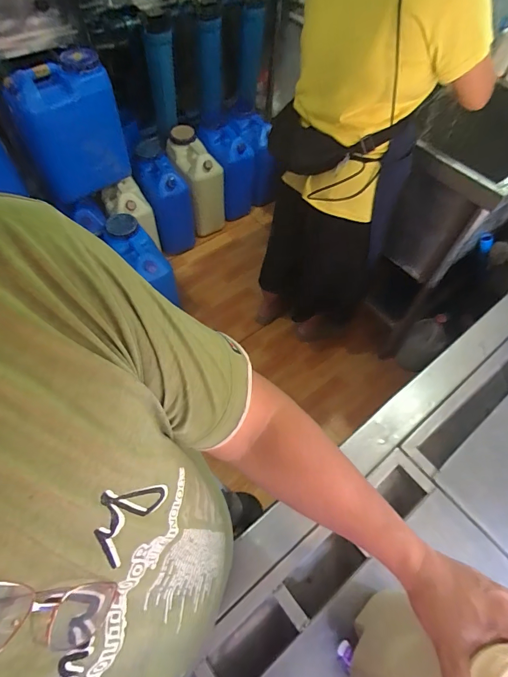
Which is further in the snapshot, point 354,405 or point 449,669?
point 354,405

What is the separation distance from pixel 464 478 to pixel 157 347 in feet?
2.565

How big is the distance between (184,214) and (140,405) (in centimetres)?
156.0

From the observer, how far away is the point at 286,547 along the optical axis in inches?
27.30

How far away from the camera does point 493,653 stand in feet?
1.056

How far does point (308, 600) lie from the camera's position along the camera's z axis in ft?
2.277

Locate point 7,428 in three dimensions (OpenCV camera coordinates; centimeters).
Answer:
(-12.1, 4.4, 18.2)

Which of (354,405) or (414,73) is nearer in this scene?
(414,73)

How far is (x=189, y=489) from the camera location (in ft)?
1.084

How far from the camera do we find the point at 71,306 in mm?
203

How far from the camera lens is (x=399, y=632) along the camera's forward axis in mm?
465

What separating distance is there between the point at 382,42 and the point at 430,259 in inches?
24.72

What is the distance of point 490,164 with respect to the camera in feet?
4.119

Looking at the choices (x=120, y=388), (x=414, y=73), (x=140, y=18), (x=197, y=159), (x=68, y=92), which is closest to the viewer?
(x=120, y=388)

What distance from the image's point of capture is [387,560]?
365 millimetres

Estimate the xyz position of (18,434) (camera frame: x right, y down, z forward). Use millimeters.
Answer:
(-117, 48, 185)

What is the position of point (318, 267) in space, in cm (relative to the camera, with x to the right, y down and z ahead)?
(25.3, -28.0, 145.4)

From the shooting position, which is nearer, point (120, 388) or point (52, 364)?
point (52, 364)

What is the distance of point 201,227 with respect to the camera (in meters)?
1.908

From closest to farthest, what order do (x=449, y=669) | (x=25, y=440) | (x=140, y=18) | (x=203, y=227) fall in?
1. (x=25, y=440)
2. (x=449, y=669)
3. (x=140, y=18)
4. (x=203, y=227)

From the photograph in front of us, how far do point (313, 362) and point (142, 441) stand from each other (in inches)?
55.44

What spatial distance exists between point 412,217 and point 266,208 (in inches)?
42.73

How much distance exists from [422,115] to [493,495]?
43.45 inches
